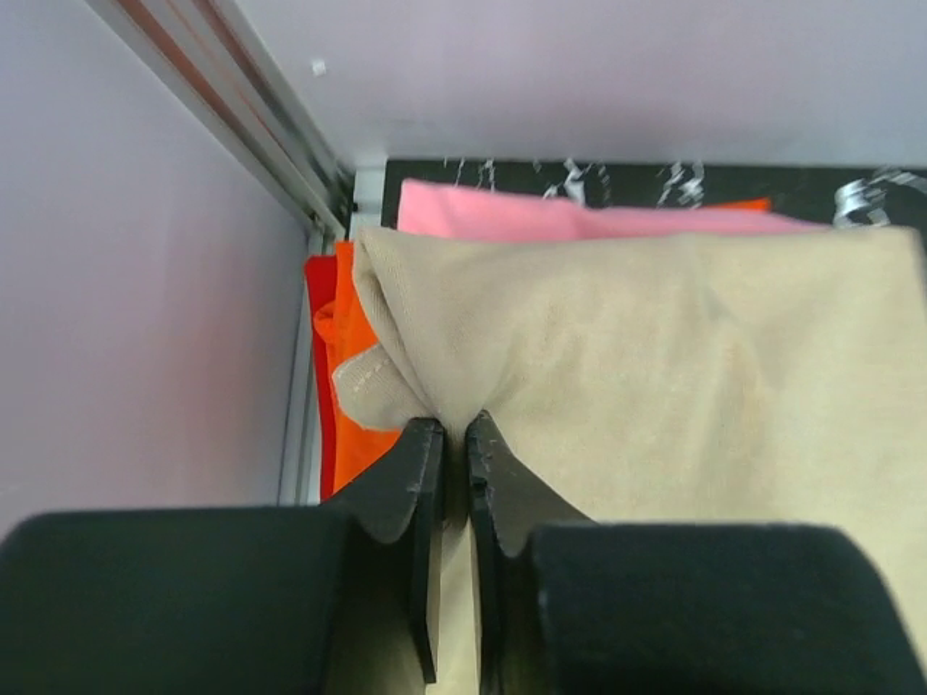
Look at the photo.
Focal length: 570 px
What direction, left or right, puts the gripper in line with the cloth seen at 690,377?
Right
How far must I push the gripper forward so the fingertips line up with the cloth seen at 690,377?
3.5 centimeters
